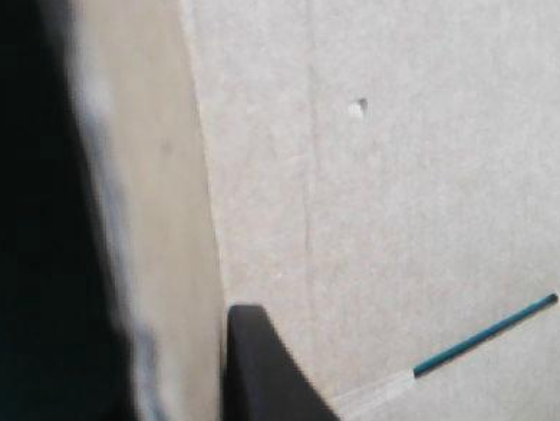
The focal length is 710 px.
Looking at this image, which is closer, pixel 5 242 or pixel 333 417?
pixel 333 417

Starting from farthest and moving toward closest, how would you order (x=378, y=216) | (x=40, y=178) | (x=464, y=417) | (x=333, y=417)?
(x=464, y=417), (x=378, y=216), (x=40, y=178), (x=333, y=417)

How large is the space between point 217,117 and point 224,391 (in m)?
0.06

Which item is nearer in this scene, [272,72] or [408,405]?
[272,72]

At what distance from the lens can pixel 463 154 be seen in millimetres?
191

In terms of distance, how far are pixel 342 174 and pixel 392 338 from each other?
0.192ft

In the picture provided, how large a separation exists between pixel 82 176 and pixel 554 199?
0.479 feet

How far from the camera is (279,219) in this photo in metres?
0.17

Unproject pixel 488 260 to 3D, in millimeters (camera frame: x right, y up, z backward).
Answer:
(60, -14, -215)

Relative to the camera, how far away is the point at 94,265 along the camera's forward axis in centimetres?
14.4

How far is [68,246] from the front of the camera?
0.457 feet

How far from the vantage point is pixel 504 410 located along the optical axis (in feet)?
0.82

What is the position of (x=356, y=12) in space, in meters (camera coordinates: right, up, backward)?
(0.017, 0.043, -0.155)

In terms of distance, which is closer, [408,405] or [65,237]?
[65,237]

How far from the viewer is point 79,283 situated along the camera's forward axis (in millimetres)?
144

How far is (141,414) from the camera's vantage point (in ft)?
0.27

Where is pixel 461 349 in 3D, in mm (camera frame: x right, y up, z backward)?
(55, -42, -226)

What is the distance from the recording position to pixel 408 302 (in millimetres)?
204

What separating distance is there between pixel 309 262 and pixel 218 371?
0.07m

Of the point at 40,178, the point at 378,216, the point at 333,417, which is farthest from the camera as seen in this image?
the point at 378,216

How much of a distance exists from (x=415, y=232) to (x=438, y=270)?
1.8 cm

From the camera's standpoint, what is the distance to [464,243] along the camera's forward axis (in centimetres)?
20.6

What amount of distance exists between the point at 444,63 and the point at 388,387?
96mm
